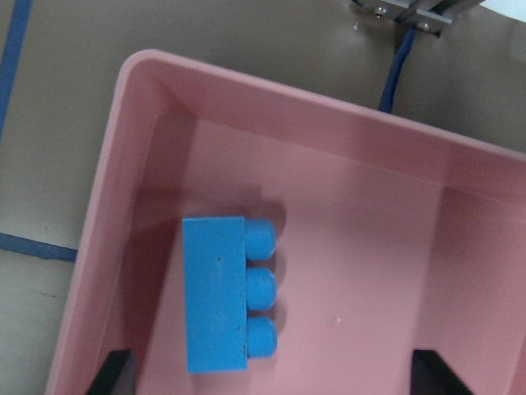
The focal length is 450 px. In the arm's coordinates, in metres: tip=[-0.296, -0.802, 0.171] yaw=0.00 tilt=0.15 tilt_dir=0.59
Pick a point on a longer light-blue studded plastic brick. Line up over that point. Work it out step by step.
Longer light-blue studded plastic brick: pixel (223, 288)
Going straight down, the gripper lands at: (235, 280)
Offset right in the image ≈ -0.008 m
Offset up in the image ≈ -0.005 m
Image right, in the arm's axes = (cos(yaw), sin(yaw)) = (cos(0.00), sin(0.00)) = (1.000, 0.000)
Image up, in the arm's axes = (-sin(yaw), cos(yaw)) = (0.000, 1.000)
Move = offset right · image right + offset up · image up = -0.008 · (1.000, 0.000) + (-0.005) · (0.000, 1.000) = (-0.008, -0.005) m
Goal = tip + move = (-0.296, -0.802) + (-0.008, -0.005) = (-0.304, -0.807) m
Distance to move = √((-0.008)² + (-0.005)²) = 0.009 m
Lined up already (within 0.02 m)? 0.009 < 0.02, so yes
